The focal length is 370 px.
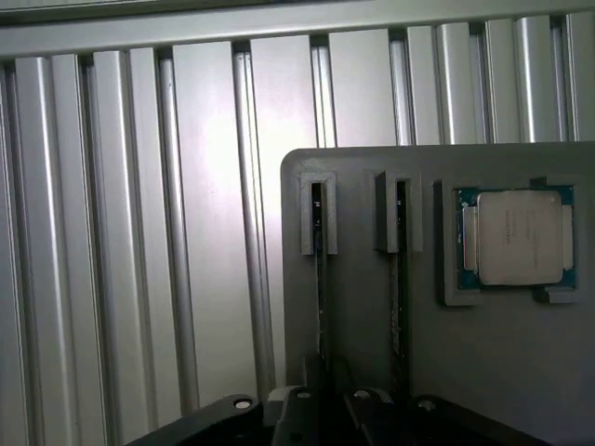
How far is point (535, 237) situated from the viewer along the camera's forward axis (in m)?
0.161

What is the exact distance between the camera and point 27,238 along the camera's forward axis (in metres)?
0.189

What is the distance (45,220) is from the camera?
18.7cm

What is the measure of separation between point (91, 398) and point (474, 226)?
20.7cm

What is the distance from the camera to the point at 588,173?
173 mm

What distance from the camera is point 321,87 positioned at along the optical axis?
0.187 metres

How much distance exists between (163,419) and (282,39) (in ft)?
0.671

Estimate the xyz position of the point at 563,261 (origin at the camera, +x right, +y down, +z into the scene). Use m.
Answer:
(0.120, 0.015, 0.162)

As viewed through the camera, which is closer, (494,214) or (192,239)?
(494,214)

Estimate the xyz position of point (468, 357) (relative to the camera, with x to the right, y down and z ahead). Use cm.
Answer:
(8.2, 6.2, 17.4)

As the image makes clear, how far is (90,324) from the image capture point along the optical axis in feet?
0.614

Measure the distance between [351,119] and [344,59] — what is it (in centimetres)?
3.1

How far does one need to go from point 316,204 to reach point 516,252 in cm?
9.1

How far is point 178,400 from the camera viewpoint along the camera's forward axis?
18.7 cm

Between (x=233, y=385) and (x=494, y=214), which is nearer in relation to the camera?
(x=494, y=214)

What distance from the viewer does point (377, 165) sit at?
174 mm

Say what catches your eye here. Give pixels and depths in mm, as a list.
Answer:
- grey holder [363,167]: 174 mm
- square silver processor [516,238]: 161 mm
- ram [319,269]: 162 mm
